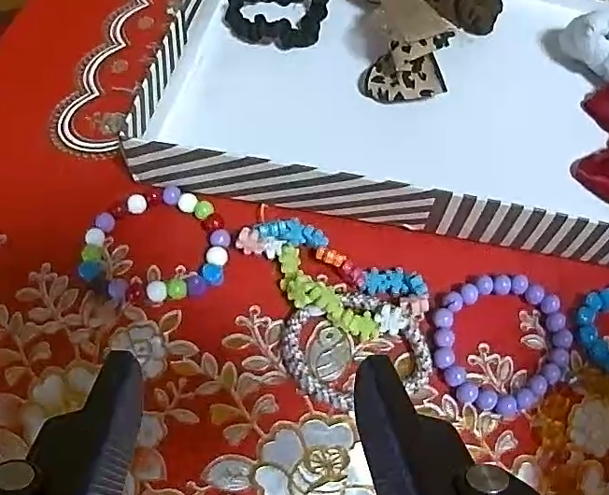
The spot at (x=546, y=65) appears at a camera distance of 342 mm.
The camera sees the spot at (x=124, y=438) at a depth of 99 mm.
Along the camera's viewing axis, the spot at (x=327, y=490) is 214 mm out.
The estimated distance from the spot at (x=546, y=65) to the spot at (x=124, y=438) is 347 mm.
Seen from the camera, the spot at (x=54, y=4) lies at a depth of 368 mm.
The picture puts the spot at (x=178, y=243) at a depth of 269 mm.
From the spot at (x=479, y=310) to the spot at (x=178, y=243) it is 144 mm.
